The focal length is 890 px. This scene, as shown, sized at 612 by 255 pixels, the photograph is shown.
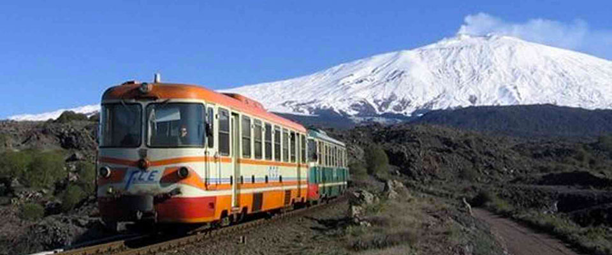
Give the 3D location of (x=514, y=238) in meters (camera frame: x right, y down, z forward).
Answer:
(7.77, 4.15, 33.16)

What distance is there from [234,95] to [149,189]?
4934mm

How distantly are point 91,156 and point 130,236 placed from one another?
56.8 meters

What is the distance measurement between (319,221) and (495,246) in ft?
16.3

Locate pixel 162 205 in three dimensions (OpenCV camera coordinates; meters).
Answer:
(-2.49, 1.36, 15.45)

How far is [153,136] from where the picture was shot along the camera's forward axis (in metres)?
15.7

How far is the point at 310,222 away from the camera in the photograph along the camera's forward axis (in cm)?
2498

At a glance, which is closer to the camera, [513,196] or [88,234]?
[88,234]

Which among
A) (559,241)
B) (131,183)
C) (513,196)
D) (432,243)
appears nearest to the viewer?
(131,183)

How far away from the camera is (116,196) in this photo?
15.6 metres

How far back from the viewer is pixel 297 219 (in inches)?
985

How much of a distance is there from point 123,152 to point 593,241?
21.4 meters

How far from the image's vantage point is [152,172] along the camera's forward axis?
609 inches

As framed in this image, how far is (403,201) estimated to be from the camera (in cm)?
3647

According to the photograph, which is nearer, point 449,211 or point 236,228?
point 236,228

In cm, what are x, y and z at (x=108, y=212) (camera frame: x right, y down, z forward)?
(-352, 151, 1579)

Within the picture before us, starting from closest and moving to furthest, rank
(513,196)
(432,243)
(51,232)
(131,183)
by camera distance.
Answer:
(131,183), (432,243), (51,232), (513,196)

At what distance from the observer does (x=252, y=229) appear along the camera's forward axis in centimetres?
2067

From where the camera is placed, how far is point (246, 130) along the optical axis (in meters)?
18.7

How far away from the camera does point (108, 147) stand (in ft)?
52.1

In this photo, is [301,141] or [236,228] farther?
[301,141]

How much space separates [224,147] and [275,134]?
4821 millimetres

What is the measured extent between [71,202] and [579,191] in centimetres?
3734
